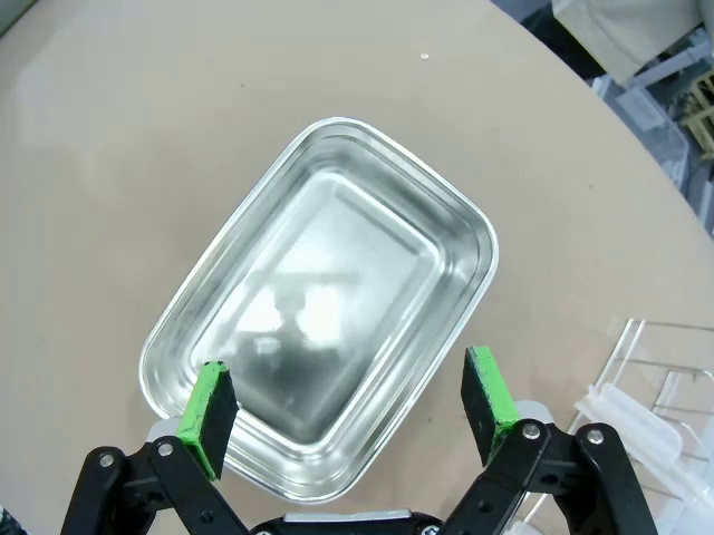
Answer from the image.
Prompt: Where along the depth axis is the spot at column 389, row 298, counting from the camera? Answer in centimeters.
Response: 26.1 cm.

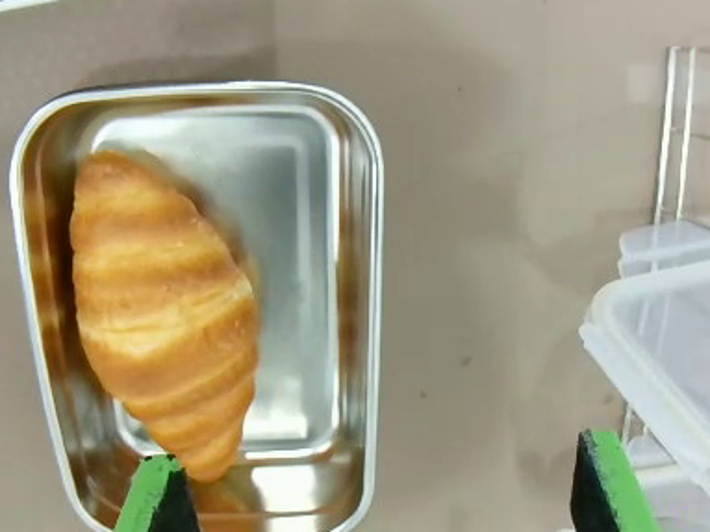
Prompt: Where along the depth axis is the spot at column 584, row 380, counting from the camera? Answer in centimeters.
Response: 31.3 cm.

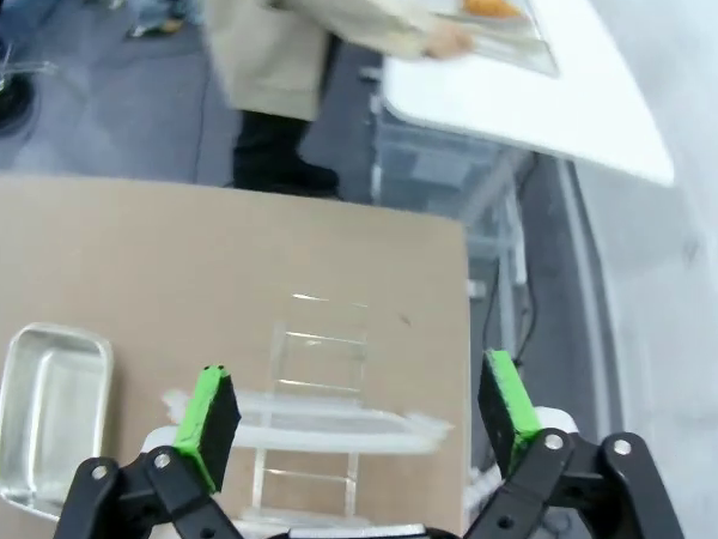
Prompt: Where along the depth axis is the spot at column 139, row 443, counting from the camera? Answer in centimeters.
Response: 37.7 cm.

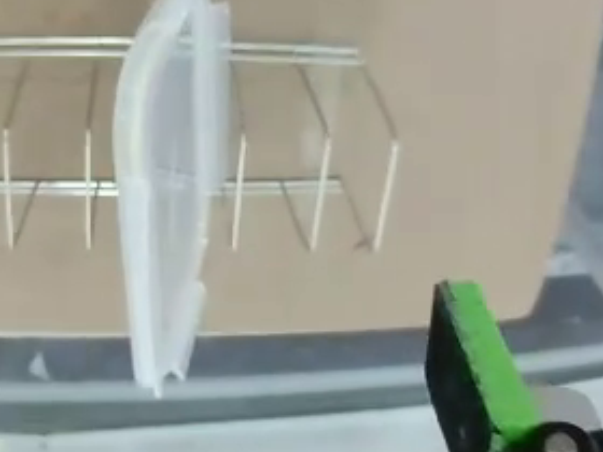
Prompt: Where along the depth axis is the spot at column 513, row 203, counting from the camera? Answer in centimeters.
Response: 51.7 cm.

